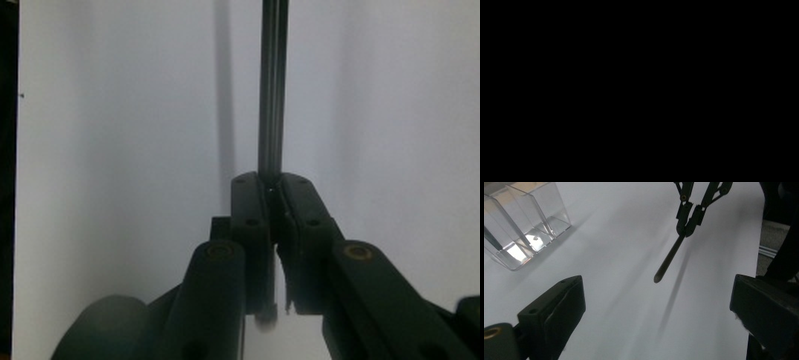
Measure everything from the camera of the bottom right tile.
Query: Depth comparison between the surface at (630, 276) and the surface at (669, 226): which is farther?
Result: The surface at (669, 226).
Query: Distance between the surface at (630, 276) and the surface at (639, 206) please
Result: 18.1 cm.
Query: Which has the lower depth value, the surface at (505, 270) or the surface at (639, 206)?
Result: The surface at (505, 270).
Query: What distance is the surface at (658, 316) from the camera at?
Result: 21.1 cm.
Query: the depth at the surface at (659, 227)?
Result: 31.3 cm.
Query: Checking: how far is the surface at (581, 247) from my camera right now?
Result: 27.6 cm.
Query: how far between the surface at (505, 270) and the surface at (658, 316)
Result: 24.0 cm.
